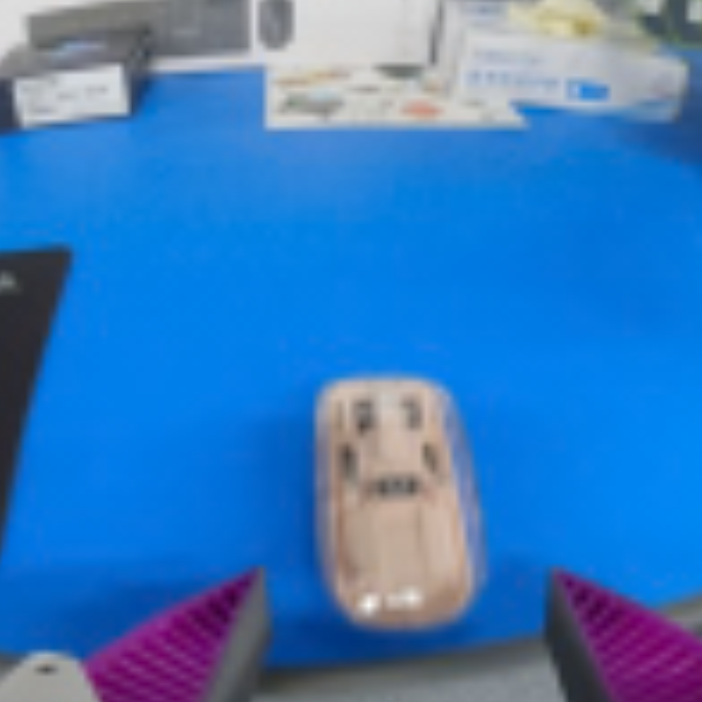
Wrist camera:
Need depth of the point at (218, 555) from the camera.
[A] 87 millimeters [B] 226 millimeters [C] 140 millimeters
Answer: B
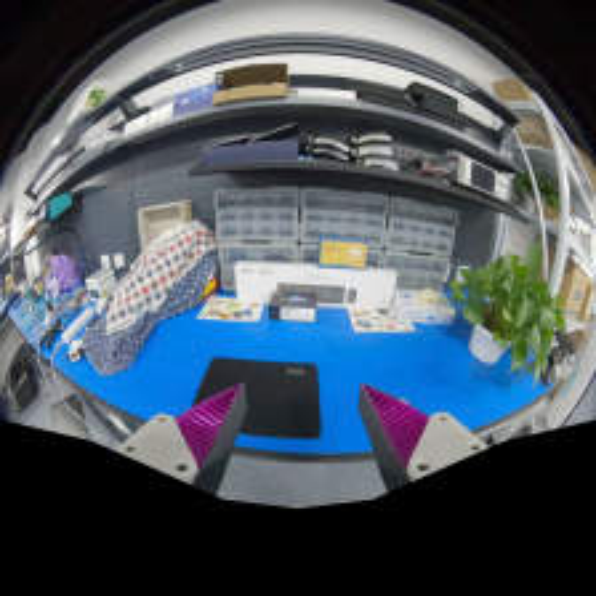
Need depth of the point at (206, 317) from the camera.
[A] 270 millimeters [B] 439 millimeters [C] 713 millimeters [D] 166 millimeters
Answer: C
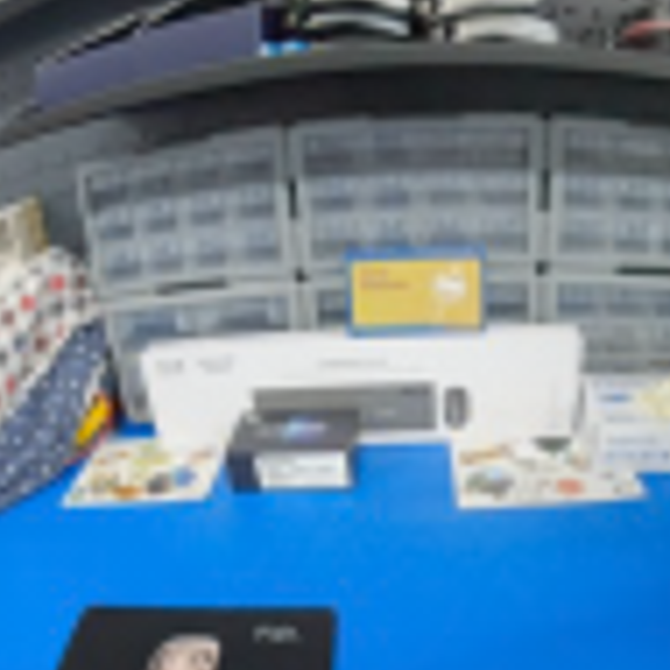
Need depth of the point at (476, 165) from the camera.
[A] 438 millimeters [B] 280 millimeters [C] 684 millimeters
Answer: C
